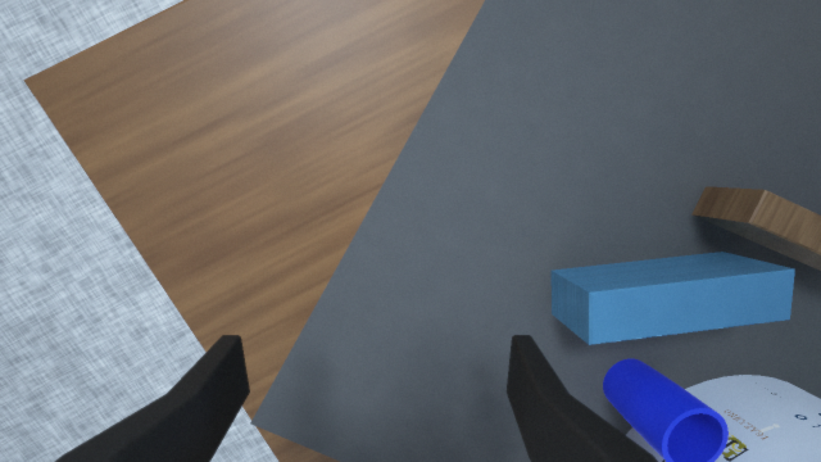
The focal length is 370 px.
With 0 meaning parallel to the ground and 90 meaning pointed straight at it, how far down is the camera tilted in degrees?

approximately 79°

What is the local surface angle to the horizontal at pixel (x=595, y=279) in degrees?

approximately 90°

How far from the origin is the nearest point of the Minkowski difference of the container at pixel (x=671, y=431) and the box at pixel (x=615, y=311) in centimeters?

approximately 3.1 centimeters

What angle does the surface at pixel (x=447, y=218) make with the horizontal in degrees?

approximately 0°

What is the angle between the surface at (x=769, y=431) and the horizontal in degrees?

approximately 90°

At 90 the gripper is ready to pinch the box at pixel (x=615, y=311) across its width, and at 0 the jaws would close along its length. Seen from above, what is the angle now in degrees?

approximately 5°

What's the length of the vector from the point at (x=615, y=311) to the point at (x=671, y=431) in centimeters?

approximately 8.4 centimeters

